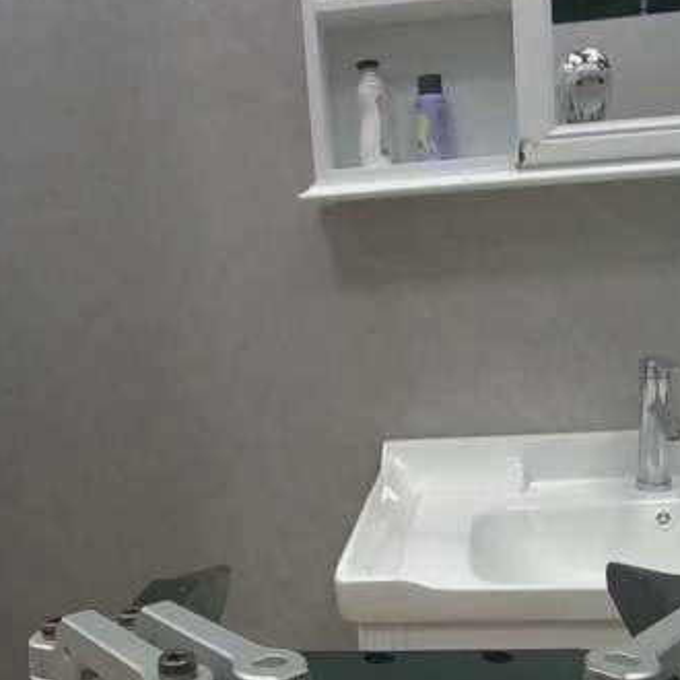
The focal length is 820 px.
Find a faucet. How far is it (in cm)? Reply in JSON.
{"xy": [660, 425], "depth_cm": 108.7}
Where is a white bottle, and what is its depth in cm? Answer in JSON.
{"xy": [371, 99], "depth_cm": 106.3}
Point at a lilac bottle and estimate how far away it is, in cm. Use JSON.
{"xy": [431, 106], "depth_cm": 105.9}
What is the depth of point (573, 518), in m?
1.07
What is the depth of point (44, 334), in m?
1.23
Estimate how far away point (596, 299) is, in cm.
114.7
